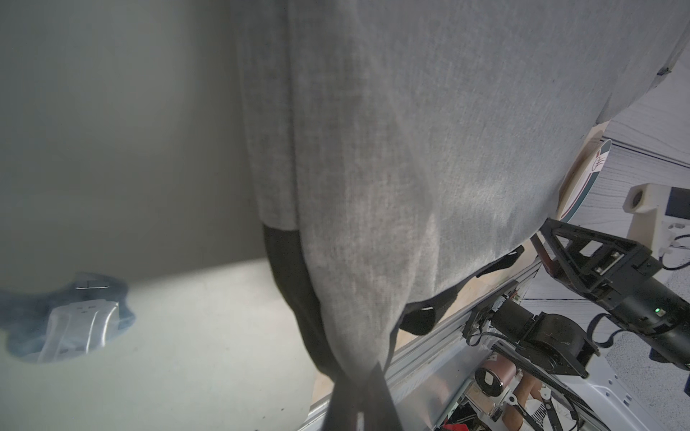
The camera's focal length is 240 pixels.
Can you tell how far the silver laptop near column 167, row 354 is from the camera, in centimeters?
about 10.1 cm
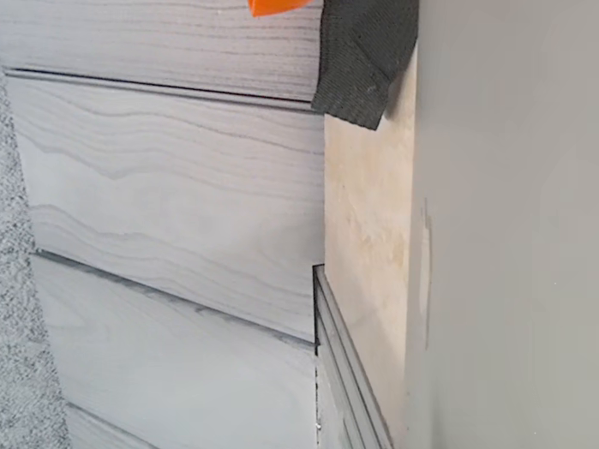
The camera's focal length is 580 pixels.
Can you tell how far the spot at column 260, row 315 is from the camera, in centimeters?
about 55.9 cm
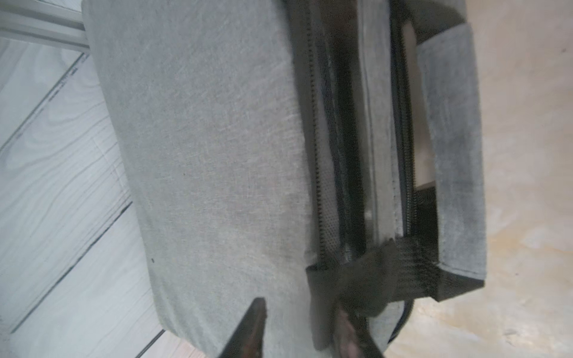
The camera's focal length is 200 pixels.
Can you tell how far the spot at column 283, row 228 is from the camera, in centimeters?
about 10.0 cm
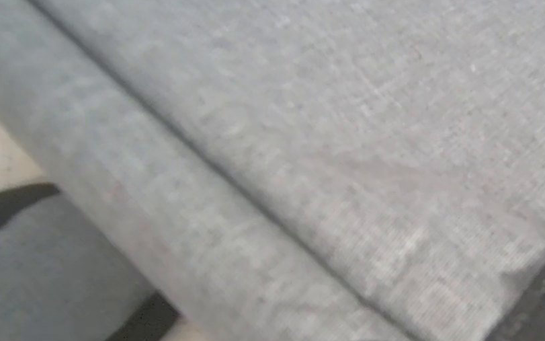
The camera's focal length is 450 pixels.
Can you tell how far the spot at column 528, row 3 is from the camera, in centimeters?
about 9.1 cm
